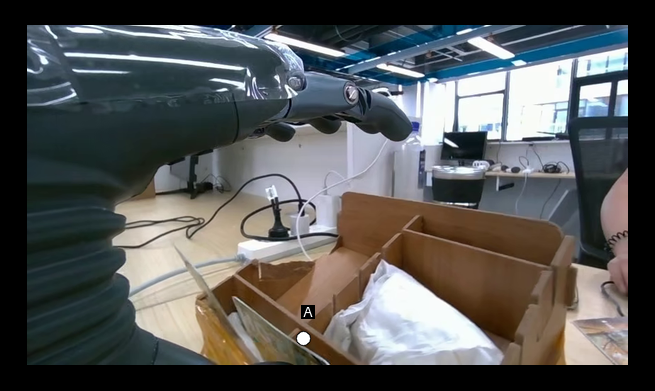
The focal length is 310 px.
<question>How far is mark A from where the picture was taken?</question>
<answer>175 millimetres</answer>
